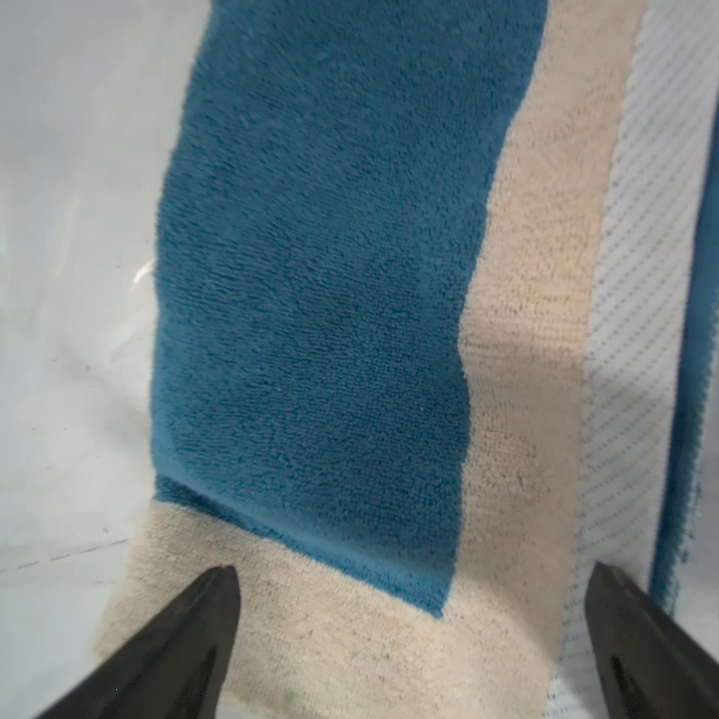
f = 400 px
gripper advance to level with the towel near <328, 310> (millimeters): 48
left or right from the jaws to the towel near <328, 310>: left
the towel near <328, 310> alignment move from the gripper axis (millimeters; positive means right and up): (-27, 48)
